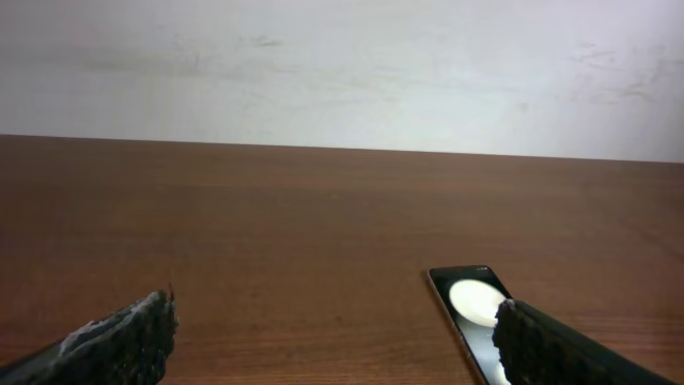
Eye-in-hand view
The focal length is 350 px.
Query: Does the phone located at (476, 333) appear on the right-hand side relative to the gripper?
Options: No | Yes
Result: Yes
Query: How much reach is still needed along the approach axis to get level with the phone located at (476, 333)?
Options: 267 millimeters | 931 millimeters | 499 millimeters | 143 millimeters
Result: 143 millimeters
